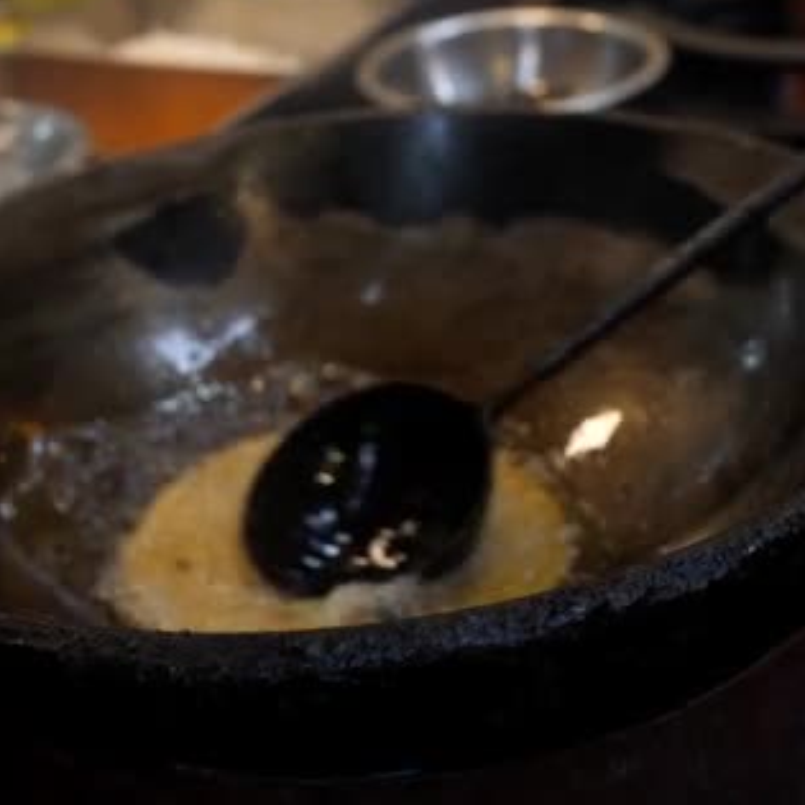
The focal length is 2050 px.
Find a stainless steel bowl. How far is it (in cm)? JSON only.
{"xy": [514, 62], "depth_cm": 107.2}
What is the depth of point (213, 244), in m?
0.743
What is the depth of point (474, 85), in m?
1.052
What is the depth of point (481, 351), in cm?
74.9
